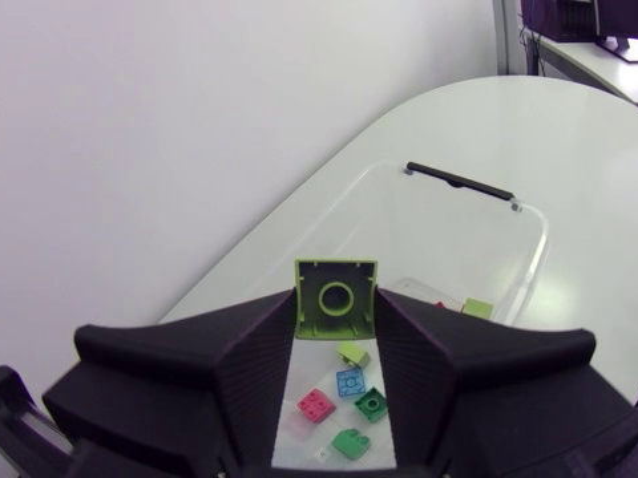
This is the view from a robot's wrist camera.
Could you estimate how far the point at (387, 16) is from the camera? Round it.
0.57 m.
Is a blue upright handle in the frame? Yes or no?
No.
